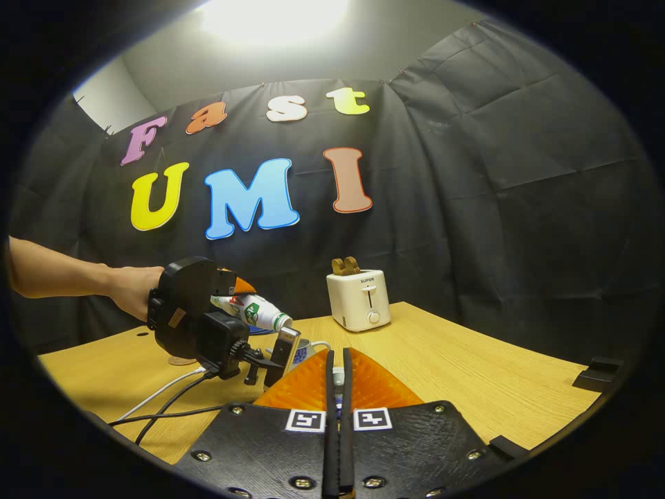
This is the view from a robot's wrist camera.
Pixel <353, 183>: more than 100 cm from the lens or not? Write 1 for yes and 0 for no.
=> 0
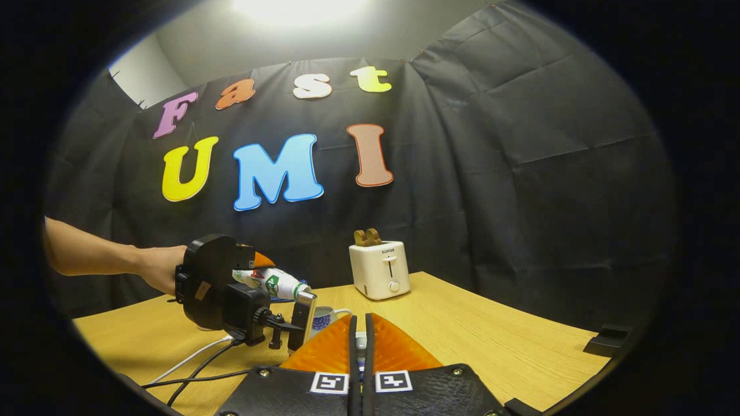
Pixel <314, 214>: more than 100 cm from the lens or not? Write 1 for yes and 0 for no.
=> 0
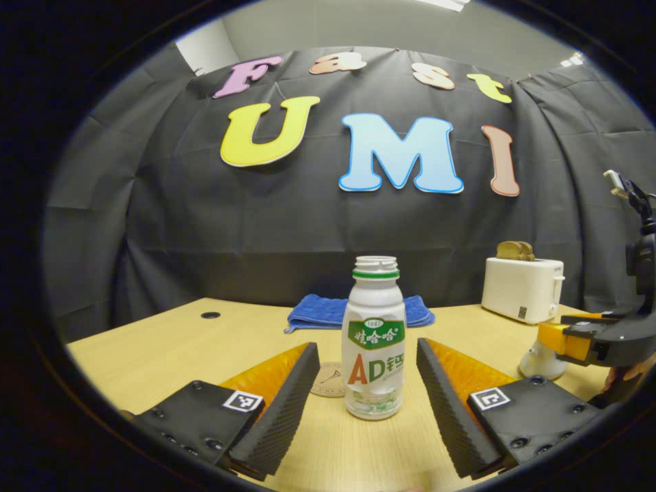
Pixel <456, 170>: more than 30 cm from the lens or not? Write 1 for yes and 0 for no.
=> 1
